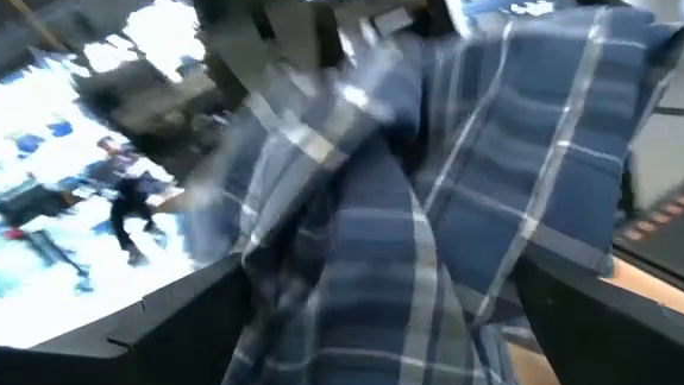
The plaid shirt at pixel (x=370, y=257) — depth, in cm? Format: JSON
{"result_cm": 9.5}

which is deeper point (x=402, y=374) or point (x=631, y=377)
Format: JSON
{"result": "point (x=402, y=374)"}

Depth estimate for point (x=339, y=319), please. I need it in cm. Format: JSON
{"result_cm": 9.5}

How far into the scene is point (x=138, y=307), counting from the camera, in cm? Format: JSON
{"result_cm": 6.9}

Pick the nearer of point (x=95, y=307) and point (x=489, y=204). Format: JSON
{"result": "point (x=489, y=204)"}

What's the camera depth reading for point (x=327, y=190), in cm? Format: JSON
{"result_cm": 10.5}

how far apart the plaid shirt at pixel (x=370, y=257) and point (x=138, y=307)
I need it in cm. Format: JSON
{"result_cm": 5.1}

